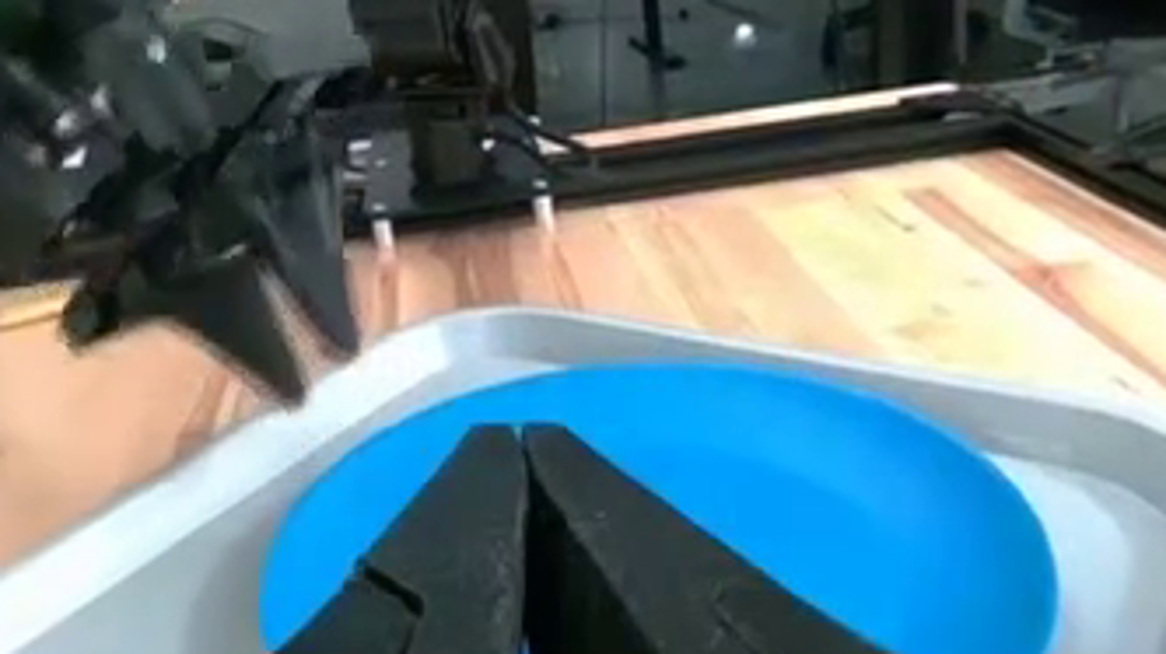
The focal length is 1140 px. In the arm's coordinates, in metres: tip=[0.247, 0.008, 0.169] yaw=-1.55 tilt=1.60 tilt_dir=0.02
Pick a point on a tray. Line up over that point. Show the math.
Tray: at (113, 624)
Where the gripper would land: below the image
Gap right in the image: about -0.144 m
Gap up in the image: about 0.240 m
Image right, in the arm's axes = (cos(yaw), sin(yaw)) = (cos(-1.55), sin(-1.55)) = (0.021, -1.000)
Image up, in the arm's axes = (-sin(yaw), cos(yaw)) = (1.000, 0.021)
Move = gap right * image right + gap up * image up = -0.144 * (0.021, -1.000) + 0.240 * (1.000, 0.021) = (0.237, 0.149) m
Target = tip + move = (0.247, 0.008) + (0.237, 0.149) = (0.484, 0.157) m
Length of the move = sqrt(0.237^2 + 0.149^2) = 0.280 m
Lined up to begin with (within 0.02 m)? 0.280 >= 0.02, so no
